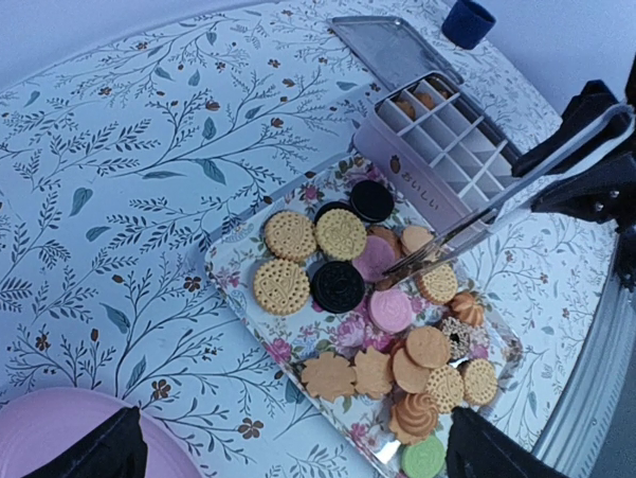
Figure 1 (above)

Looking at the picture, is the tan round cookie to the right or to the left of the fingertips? Left
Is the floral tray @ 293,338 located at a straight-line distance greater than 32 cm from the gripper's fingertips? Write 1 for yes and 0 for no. 0
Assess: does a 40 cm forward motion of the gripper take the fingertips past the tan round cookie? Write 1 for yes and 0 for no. 1
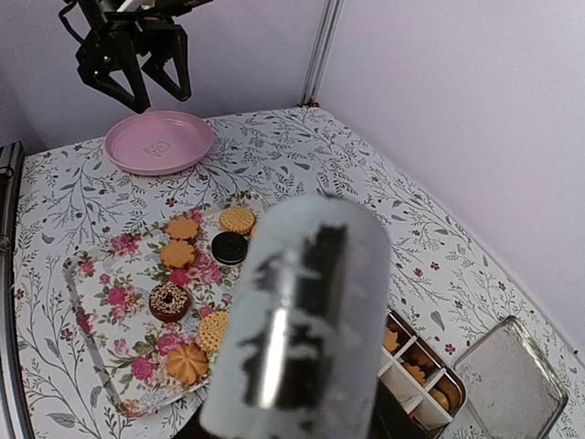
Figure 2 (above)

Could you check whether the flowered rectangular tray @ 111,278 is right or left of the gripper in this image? Left
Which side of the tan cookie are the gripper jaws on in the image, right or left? Right
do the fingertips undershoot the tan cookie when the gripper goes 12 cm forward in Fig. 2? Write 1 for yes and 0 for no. 1
